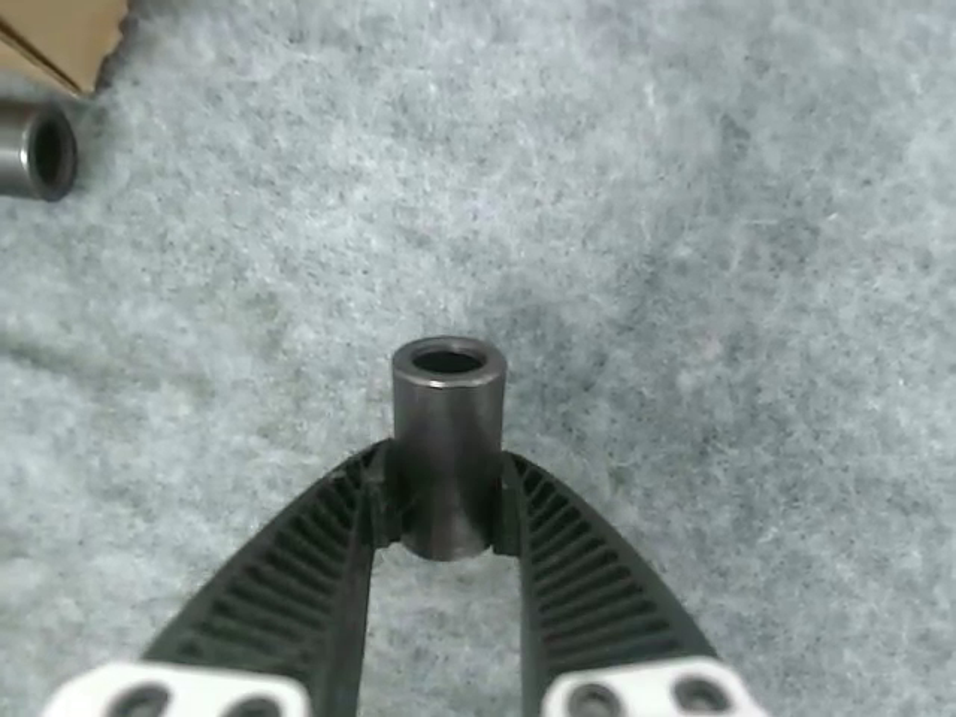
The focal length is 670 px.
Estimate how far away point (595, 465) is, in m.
0.146
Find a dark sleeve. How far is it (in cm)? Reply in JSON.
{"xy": [447, 411], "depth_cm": 11.1}
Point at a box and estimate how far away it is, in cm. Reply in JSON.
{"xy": [60, 29], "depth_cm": 11.8}
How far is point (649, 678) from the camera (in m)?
0.074
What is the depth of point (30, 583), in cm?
13.4
